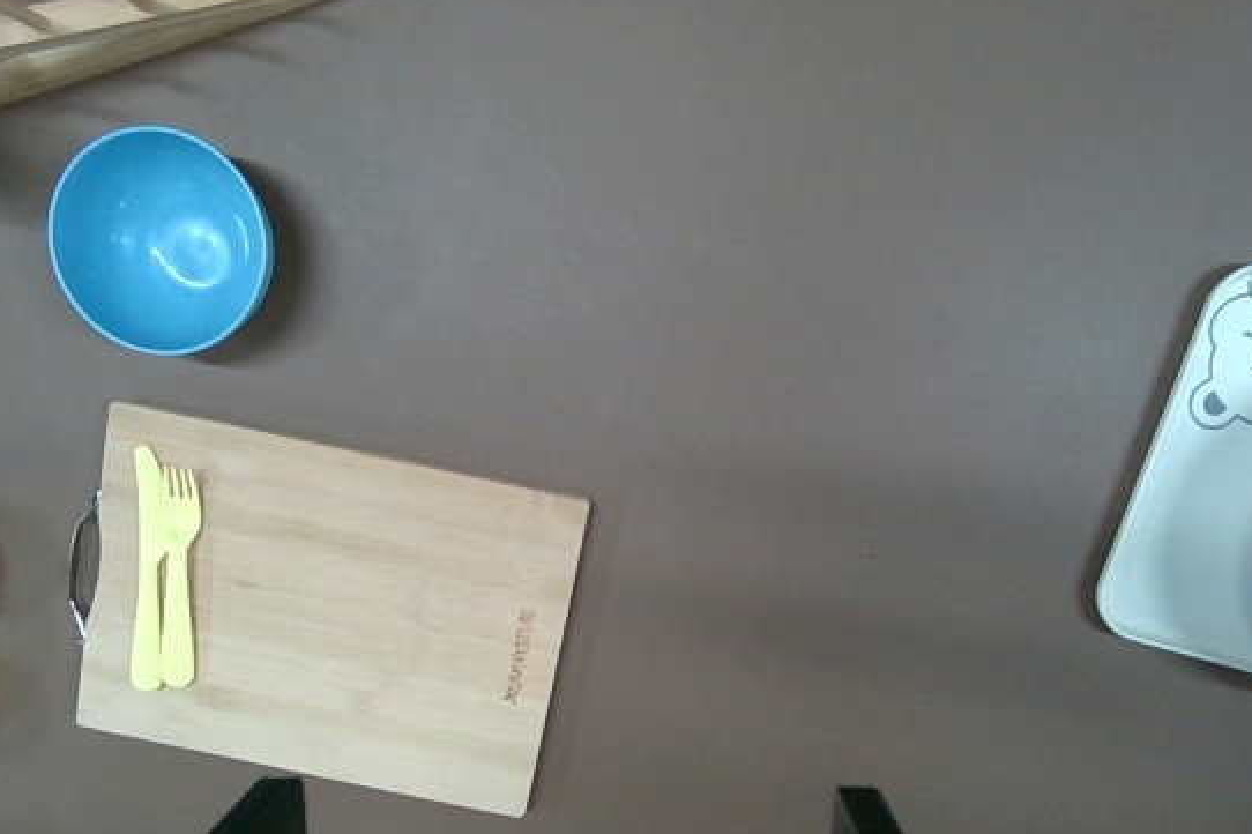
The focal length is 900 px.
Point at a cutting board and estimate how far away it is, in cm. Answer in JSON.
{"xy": [379, 601], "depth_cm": 62.0}
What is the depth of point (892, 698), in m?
0.65
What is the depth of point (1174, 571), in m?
0.62
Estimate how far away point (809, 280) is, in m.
0.59
